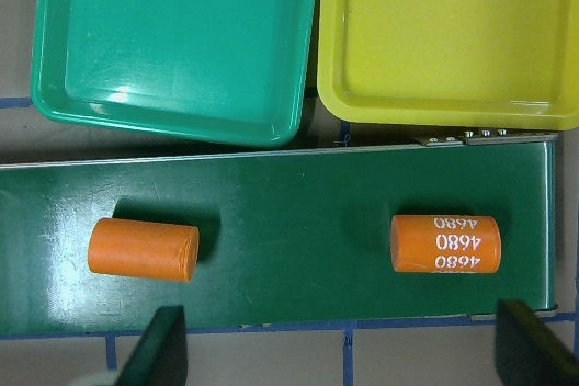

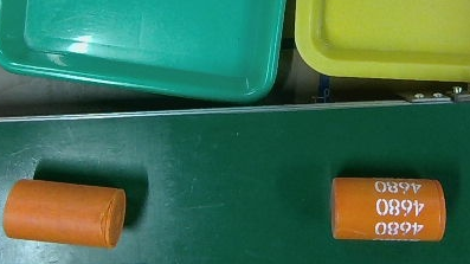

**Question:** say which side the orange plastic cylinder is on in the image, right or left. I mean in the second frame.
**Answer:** right

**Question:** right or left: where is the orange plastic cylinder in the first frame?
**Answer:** right

